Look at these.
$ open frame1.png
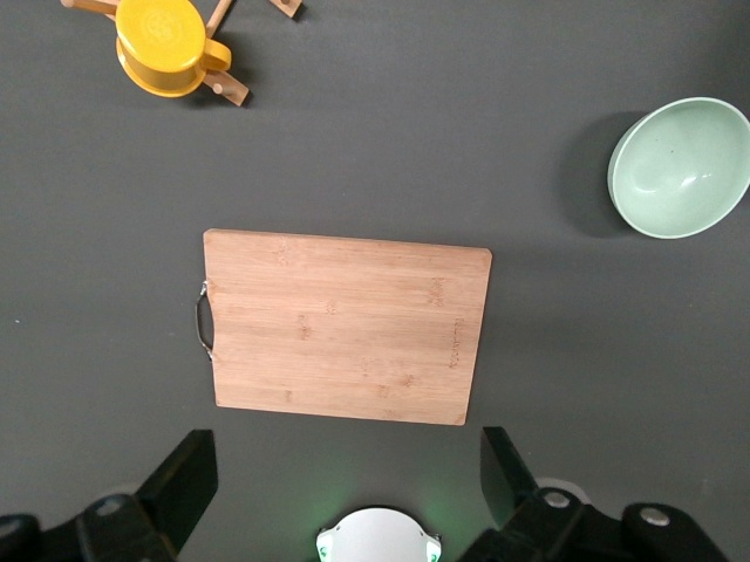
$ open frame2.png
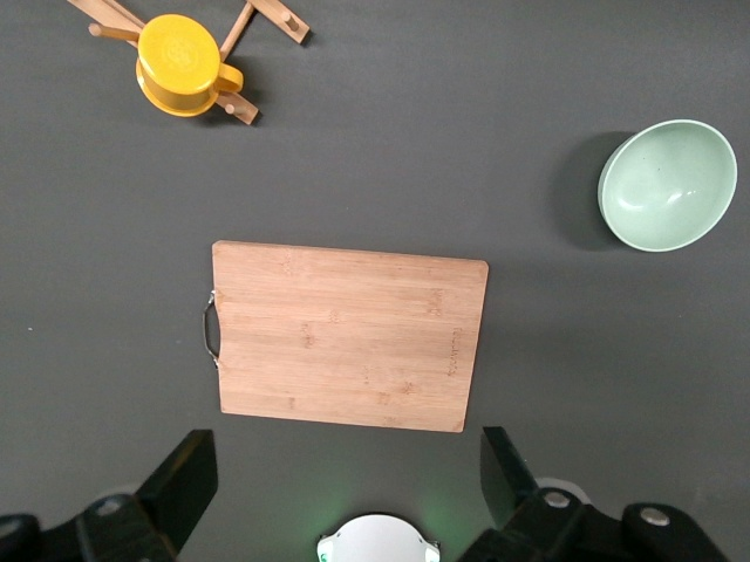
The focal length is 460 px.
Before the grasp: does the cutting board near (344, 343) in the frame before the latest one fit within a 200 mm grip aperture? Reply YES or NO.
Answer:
NO
